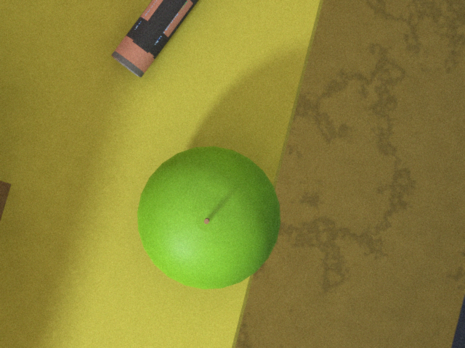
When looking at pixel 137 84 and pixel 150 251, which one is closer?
pixel 150 251

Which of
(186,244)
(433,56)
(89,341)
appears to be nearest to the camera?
(186,244)

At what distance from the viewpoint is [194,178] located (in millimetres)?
419

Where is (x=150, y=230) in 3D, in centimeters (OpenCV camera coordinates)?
(-4.2, 2.9, 42.5)

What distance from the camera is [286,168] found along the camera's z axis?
122.3cm

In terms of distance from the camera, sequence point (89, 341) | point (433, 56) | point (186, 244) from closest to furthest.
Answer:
point (186, 244), point (89, 341), point (433, 56)

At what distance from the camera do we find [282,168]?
122.3 centimetres

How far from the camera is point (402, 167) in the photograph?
4.013ft

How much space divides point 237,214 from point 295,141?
32.12 inches

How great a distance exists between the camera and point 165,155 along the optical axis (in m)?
0.484

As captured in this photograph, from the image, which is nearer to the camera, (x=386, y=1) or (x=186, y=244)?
(x=186, y=244)

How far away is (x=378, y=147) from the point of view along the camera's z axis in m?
1.223

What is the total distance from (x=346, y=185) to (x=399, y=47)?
0.218 metres

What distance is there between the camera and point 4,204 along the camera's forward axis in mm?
482

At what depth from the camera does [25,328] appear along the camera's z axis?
19.03 inches

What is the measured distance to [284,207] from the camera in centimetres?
122.3

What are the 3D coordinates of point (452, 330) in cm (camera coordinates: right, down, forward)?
(32.2, 22.9, 122.1)

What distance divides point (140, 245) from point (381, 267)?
0.793 meters

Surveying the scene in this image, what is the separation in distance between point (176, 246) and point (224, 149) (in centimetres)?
6.0

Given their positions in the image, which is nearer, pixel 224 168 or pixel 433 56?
pixel 224 168

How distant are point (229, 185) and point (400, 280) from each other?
33.65 inches

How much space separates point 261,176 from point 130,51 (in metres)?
0.104

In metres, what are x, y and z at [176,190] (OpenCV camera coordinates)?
(-0.028, 0.008, 0.418)
